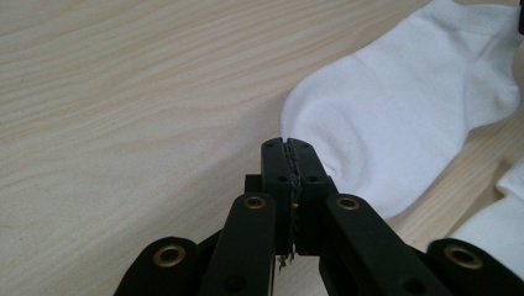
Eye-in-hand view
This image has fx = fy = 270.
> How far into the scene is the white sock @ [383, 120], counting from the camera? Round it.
Around 14 centimetres.
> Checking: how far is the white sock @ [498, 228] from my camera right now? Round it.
I'd estimate 15 centimetres.
